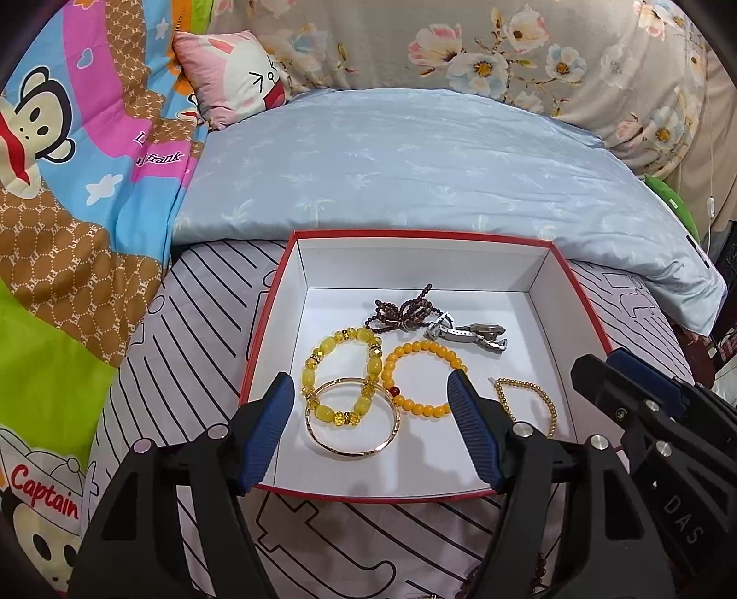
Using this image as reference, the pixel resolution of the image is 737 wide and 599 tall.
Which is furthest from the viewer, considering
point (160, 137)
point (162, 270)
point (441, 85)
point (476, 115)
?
point (441, 85)

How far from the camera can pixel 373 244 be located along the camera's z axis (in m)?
0.224

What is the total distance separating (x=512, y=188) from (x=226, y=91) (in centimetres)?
72.4

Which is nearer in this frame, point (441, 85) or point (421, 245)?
point (421, 245)

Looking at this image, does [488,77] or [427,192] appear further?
[488,77]

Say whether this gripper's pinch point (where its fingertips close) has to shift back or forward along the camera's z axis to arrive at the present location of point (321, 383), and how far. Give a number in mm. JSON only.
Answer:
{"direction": "forward", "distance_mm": 66}

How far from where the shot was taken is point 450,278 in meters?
0.247

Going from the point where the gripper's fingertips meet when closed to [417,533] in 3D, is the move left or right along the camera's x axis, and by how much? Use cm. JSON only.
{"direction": "right", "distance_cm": 3.0}

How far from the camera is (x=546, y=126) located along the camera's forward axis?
705 millimetres

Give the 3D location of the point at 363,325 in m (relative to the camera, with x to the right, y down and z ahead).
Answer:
(-0.005, 0.021, 0.233)

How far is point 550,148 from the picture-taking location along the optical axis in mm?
551

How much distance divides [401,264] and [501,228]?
5.14 inches

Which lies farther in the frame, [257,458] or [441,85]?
[441,85]

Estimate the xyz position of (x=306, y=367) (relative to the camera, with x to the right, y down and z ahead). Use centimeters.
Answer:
(-4.7, 5.1, 20.3)

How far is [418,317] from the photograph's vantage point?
0.227 metres

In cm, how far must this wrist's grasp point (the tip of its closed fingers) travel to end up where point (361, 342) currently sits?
9.1

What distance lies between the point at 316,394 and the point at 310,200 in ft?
0.692

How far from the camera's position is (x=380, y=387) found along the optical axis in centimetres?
19.3

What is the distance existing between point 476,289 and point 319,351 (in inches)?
6.10

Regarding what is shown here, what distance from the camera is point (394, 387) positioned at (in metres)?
0.192

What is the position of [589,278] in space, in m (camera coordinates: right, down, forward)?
(0.273, -0.025, 0.272)

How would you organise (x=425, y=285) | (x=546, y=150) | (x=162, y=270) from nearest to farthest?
1. (x=425, y=285)
2. (x=162, y=270)
3. (x=546, y=150)

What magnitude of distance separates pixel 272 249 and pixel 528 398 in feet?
0.935

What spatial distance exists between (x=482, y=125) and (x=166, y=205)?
72.0 cm

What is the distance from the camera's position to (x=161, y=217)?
27.9 cm

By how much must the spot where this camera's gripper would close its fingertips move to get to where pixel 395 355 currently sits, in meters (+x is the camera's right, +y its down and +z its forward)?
(0.021, 0.007, 0.080)

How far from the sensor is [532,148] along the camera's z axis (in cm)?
51.8
